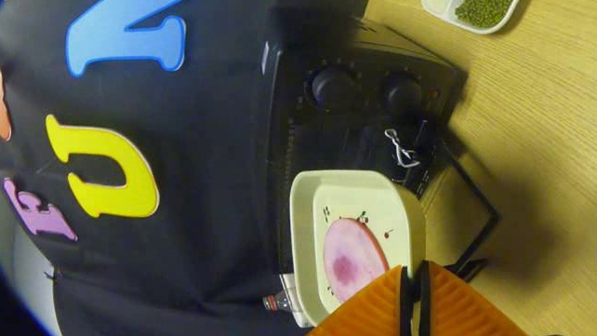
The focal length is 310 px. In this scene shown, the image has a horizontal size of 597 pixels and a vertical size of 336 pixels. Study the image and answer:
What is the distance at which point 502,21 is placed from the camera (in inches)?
7.31

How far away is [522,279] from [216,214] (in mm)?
705

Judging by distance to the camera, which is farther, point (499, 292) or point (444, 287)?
point (499, 292)

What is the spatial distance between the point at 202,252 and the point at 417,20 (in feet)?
2.724

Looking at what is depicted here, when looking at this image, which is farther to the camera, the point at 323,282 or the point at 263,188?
the point at 263,188

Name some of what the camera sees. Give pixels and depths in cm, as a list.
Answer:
- white dish [355,221]: 19.3 cm
- pink food [351,260]: 20.0 cm

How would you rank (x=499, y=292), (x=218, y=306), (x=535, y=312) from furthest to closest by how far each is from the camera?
(x=218, y=306) → (x=499, y=292) → (x=535, y=312)

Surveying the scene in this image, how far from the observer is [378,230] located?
17.0cm

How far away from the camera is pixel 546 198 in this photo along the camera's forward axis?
182 mm

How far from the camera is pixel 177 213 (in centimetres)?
74.5

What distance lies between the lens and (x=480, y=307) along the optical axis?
3.31 inches

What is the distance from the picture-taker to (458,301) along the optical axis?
9.2cm

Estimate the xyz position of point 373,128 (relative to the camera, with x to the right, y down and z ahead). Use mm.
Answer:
(72, -43, 283)

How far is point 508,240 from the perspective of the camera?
0.749ft

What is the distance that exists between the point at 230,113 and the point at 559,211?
594 millimetres

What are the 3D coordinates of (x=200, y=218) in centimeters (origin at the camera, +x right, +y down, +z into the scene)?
(-27.2, 15.0, 76.7)

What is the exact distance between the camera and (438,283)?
10.9 centimetres

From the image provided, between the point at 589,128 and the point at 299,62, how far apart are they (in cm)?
23.2
